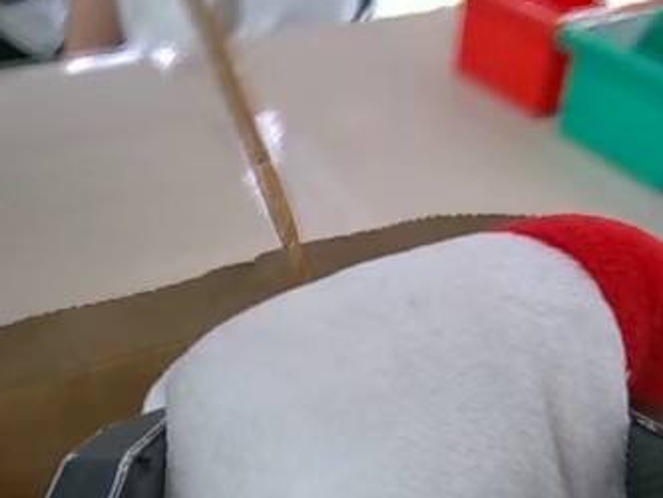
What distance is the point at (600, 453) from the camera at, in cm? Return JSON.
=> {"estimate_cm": 8.0}
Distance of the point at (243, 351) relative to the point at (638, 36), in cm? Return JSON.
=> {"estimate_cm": 57.8}
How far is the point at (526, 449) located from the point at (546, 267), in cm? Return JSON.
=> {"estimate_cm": 2.3}
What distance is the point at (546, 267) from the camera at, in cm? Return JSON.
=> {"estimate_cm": 9.0}
